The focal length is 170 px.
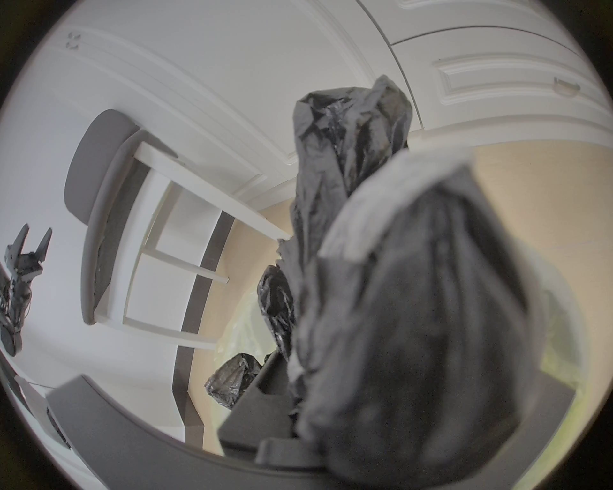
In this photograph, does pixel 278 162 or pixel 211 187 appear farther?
pixel 278 162

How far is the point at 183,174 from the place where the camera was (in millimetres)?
198

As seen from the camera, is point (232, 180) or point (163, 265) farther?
point (163, 265)

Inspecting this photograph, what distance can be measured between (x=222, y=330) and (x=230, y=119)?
2.383ft

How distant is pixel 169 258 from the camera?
52.4cm

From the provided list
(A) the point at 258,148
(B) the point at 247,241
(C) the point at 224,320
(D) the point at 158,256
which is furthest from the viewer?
(B) the point at 247,241

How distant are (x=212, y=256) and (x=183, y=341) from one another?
0.626 meters

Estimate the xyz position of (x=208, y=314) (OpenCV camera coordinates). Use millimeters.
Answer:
(-481, 339, 711)

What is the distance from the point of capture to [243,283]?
1.993 ft

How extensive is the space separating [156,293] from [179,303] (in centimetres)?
12.7

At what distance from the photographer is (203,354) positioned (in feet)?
1.991

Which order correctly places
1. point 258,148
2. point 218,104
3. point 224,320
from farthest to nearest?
point 224,320
point 258,148
point 218,104

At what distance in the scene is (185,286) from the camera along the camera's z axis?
0.726 m

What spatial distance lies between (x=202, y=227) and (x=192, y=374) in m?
0.797

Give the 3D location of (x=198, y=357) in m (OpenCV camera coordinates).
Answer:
(-0.529, 0.549, 0.628)

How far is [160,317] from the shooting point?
0.606 m

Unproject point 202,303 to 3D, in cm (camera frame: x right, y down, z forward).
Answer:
(-55.4, 30.8, 76.8)

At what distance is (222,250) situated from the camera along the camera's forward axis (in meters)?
0.887

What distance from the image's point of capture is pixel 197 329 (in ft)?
2.367

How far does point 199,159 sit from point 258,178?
0.739 feet

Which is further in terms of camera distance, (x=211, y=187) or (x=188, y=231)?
(x=188, y=231)

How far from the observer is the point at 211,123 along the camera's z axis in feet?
1.112

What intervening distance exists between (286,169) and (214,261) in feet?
2.209
